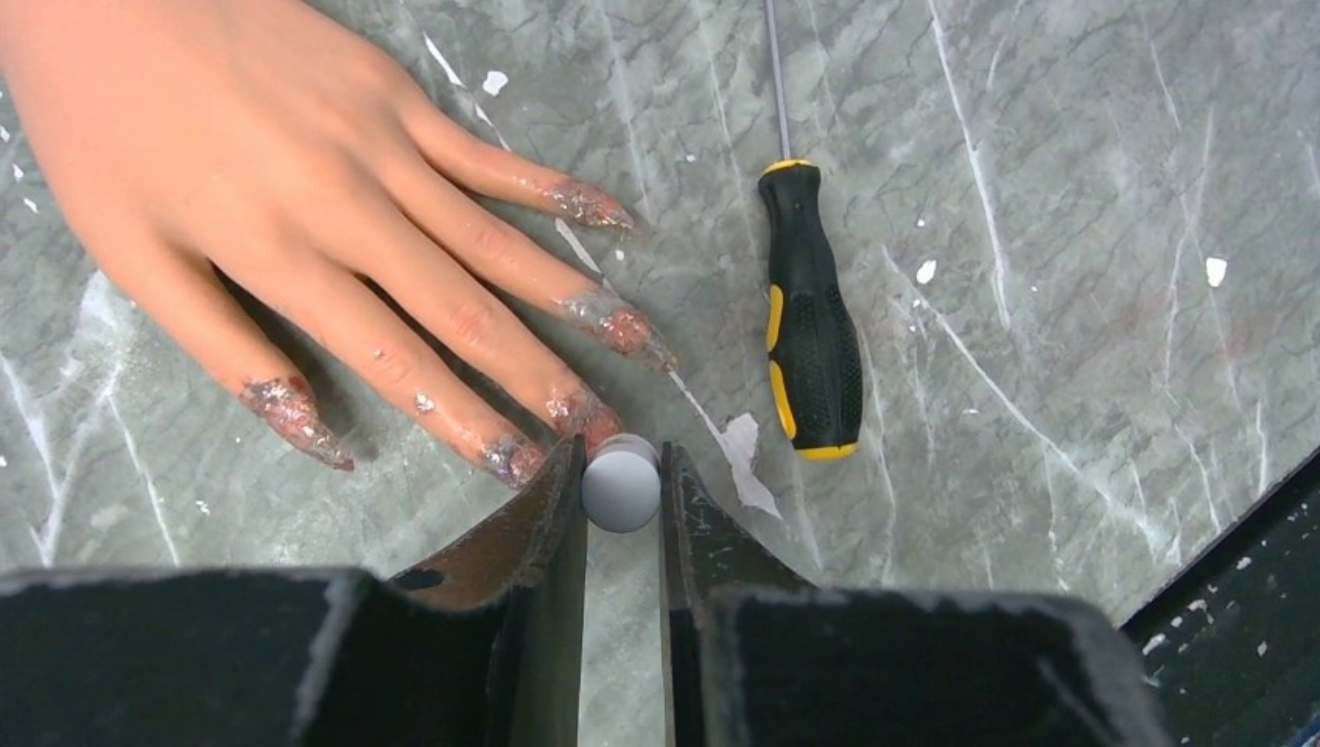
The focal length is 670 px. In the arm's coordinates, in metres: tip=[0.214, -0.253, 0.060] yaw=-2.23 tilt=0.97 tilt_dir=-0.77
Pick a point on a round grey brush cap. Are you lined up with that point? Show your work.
Round grey brush cap: at (620, 481)
Spot straight below the gripper: (630, 456)
Error right in the picture ≈ -0.005 m
Error up in the picture ≈ -0.004 m
Picture right, in the arm's axes = (cos(yaw), sin(yaw)) = (cos(-2.23), sin(-2.23)) = (-0.612, -0.790)
Picture up, in the arm's axes = (-sin(yaw), cos(yaw)) = (0.790, -0.612)
Move = error right · picture right + error up · picture up = -0.005 · (-0.612, -0.790) + (-0.004) · (0.790, -0.612) = (0.000, 0.006) m
Target = tip + move = (0.214, -0.253) + (0.000, 0.006) = (0.214, -0.247) m
Length of the move = √(0.000² + 0.006²) = 0.006 m
Lined up (within 0.02 m)? 0.006 < 0.02, so yes
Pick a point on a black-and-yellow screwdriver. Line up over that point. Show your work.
Black-and-yellow screwdriver: at (808, 335)
Spot straight below the gripper: (630, 456)
Error right in the picture ≈ 0.051 m
Error up in the picture ≈ 0.032 m
Picture right, in the arm's axes = (cos(yaw), sin(yaw)) = (cos(-2.23), sin(-2.23)) = (-0.612, -0.790)
Picture up, in the arm's axes = (-sin(yaw), cos(yaw)) = (0.790, -0.612)
Move = error right · picture right + error up · picture up = 0.051 · (-0.612, -0.790) + 0.032 · (0.790, -0.612) = (-0.006, -0.060) m
Target = tip + move = (0.214, -0.253) + (-0.006, -0.060) = (0.208, -0.313) m
Length of the move = √((-0.006)² + (-0.060)²) = 0.060 m
Already lined up (within 0.02 m)? 0.060 ≥ 0.02, so no
